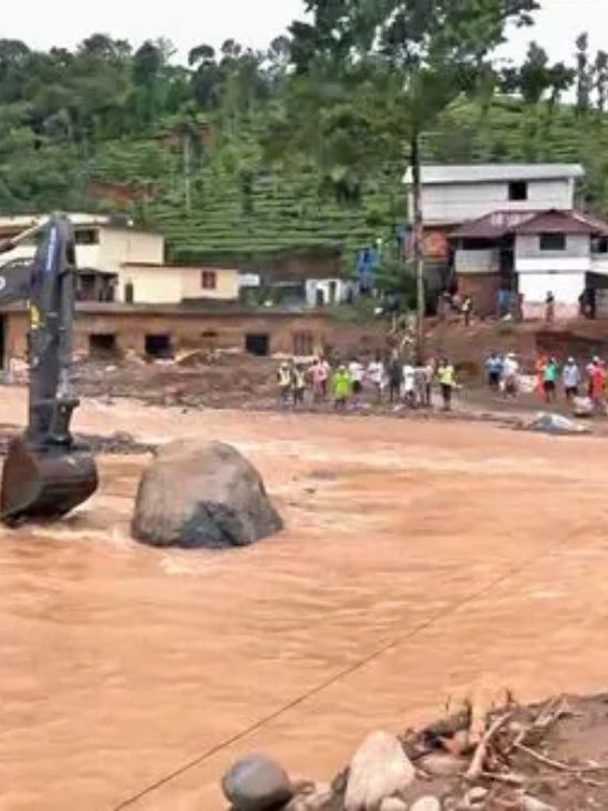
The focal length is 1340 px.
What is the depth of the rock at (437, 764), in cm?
754.3
